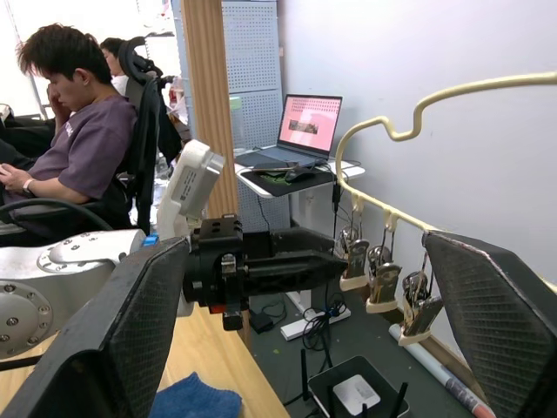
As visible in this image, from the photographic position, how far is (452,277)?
0.091m

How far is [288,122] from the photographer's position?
158.7cm

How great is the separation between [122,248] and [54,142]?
1103mm

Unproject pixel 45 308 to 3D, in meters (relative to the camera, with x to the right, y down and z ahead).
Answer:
(-0.141, 0.062, 0.203)

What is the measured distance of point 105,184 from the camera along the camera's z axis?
3.397ft

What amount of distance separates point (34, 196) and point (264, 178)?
0.711m

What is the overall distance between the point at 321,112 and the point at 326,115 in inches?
1.31

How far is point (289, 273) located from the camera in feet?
0.656

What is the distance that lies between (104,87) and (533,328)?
1285 mm

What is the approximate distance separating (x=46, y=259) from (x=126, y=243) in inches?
1.95

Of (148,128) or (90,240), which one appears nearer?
(90,240)

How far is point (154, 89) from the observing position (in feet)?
3.732

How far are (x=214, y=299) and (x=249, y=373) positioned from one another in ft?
0.886

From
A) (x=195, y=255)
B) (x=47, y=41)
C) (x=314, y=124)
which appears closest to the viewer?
(x=195, y=255)

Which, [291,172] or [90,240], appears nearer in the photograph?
[90,240]

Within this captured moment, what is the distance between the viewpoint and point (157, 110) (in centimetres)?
116.9

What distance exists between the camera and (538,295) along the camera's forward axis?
6.5 cm

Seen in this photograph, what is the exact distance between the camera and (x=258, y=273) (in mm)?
199

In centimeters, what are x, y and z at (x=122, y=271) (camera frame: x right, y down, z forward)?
(-3.6, 1.5, 7.7)

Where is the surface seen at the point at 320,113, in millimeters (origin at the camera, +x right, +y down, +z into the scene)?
(168, -375, 1375)

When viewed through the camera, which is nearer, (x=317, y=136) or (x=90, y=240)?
(x=90, y=240)

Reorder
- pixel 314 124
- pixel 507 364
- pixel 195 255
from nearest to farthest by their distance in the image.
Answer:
pixel 507 364 < pixel 195 255 < pixel 314 124

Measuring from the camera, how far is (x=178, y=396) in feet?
1.195
